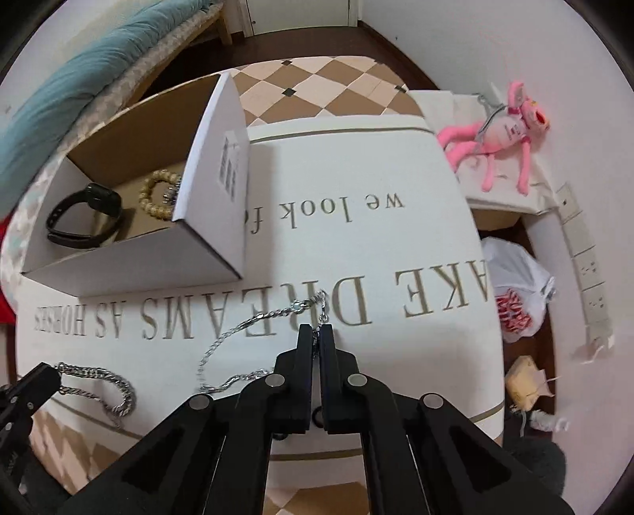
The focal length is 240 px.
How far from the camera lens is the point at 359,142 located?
6.72 inches

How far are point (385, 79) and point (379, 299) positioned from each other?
249mm

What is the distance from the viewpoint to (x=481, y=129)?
0.437 metres

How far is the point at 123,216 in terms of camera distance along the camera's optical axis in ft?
0.523

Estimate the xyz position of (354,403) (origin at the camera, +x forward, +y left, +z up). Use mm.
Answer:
(72, -13, -45)

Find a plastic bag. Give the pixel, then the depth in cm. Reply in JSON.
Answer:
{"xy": [519, 293], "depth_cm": 38.7}

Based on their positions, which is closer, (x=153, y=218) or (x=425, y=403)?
(x=425, y=403)

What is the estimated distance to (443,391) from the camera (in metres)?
0.114

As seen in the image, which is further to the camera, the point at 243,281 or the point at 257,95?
the point at 257,95

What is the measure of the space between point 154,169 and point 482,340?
286mm

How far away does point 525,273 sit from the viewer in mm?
407

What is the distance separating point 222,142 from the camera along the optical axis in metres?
0.107

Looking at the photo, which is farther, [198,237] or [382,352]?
[382,352]

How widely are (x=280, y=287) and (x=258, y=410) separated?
0.080 m

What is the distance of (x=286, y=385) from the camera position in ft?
0.253

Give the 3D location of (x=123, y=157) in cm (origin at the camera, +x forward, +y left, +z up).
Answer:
(14.7, 16.8, 9.8)

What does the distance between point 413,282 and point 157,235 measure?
13.1cm

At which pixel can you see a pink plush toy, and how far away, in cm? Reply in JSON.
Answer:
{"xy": [499, 131], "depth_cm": 40.8}

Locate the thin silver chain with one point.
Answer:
(254, 321)

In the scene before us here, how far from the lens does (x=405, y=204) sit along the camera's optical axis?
0.497 feet
